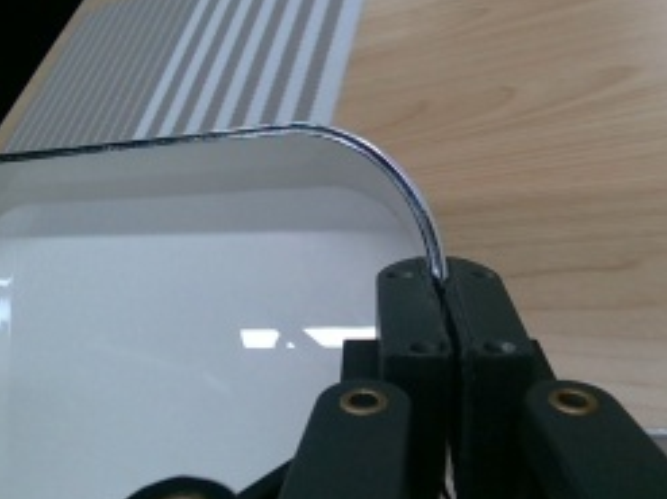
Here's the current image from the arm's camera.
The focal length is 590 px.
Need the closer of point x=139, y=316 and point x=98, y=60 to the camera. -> point x=139, y=316
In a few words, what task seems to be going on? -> Gripping a tray by its rim
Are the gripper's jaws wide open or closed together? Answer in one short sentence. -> The gripper's jaws are closed together.
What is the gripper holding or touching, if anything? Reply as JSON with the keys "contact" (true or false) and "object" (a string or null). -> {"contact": true, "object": "dark-rimmed white tray"}
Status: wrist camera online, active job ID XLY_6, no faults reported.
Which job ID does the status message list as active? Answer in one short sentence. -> The active job ID is XLY_6.
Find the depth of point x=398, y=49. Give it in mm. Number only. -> 314
